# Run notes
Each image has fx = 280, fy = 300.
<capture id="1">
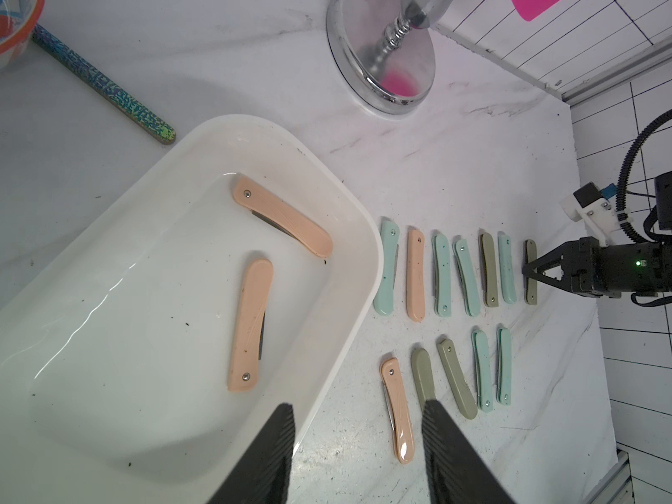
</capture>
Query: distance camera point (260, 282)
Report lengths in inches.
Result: 9.5 inches.
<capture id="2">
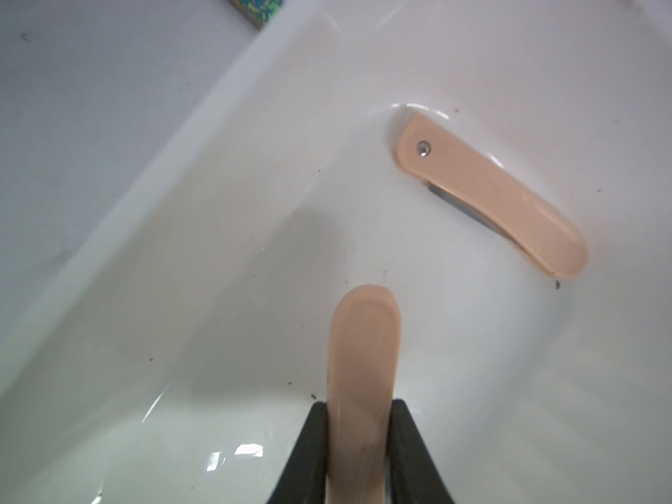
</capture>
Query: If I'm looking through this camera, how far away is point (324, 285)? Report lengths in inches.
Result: 4.5 inches.
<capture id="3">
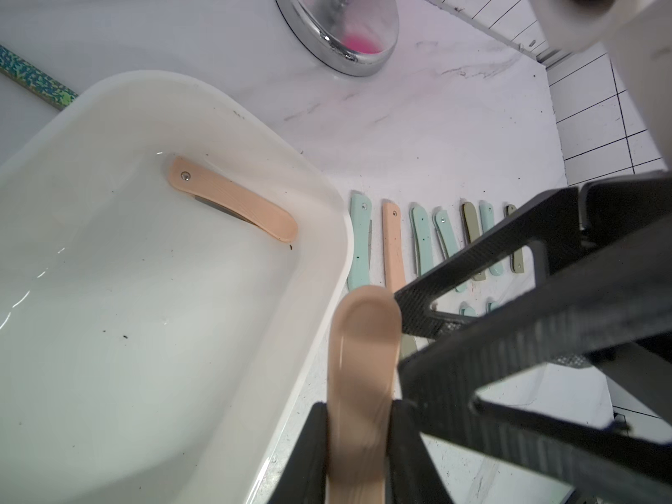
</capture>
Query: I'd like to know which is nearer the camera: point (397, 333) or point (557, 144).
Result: Point (397, 333).
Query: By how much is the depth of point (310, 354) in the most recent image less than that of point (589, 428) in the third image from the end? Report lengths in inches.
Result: 13.5 inches.
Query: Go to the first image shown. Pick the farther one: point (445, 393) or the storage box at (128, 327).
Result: Point (445, 393).
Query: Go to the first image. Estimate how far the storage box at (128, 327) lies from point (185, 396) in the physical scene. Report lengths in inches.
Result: 2.4 inches.
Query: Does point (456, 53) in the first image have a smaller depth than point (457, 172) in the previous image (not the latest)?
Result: No.
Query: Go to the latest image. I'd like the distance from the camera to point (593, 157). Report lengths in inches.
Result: 22.8 inches.
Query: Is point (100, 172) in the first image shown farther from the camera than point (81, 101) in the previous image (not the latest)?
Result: Yes.
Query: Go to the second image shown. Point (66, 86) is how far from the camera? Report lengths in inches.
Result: 4.1 inches.
